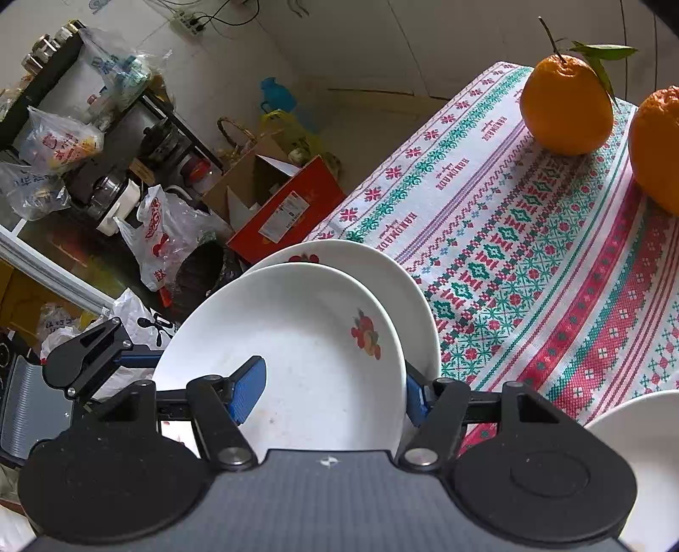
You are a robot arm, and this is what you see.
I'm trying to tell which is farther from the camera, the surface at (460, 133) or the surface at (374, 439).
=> the surface at (460, 133)
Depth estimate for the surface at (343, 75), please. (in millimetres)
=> 1220 mm
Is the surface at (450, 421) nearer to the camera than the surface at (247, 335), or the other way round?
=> the surface at (450, 421)
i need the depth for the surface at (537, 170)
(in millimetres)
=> 189 mm
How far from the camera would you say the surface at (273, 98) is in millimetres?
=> 1286 mm
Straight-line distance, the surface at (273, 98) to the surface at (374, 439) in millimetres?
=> 1548 mm
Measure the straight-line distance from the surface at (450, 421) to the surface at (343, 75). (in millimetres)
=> 1549 mm
